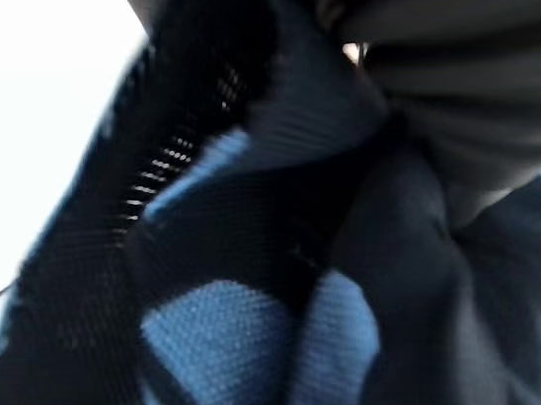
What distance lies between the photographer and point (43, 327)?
76 mm

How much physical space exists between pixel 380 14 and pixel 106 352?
10.2cm

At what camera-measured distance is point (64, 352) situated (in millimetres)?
70

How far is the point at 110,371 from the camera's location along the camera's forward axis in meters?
0.064

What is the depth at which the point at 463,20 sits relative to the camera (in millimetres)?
69

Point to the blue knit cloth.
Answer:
(242, 300)

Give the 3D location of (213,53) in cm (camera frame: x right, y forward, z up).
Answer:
(-1.5, 8.3, 3.8)

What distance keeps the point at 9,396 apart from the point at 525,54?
16.1cm

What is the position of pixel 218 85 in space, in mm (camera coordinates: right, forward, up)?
(-14, 84, 31)

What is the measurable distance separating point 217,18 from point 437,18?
0.175 ft

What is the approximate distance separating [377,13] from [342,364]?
0.288 feet

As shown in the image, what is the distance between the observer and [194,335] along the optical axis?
0.079 m

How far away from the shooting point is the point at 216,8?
0.269ft

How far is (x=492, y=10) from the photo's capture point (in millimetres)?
66

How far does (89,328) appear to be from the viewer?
0.223 ft
